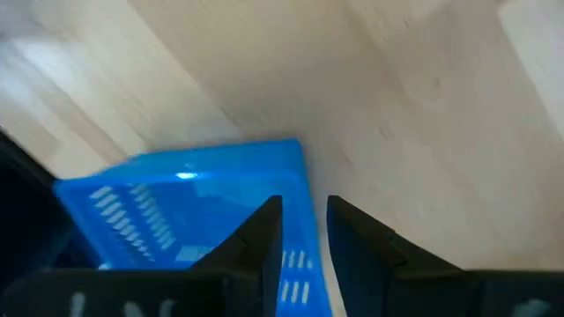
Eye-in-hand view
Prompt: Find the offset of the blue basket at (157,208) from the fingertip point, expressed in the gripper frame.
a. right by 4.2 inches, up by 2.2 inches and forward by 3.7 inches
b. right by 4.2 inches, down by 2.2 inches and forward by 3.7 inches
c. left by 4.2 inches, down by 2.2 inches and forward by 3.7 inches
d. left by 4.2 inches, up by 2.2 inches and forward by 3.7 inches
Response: c

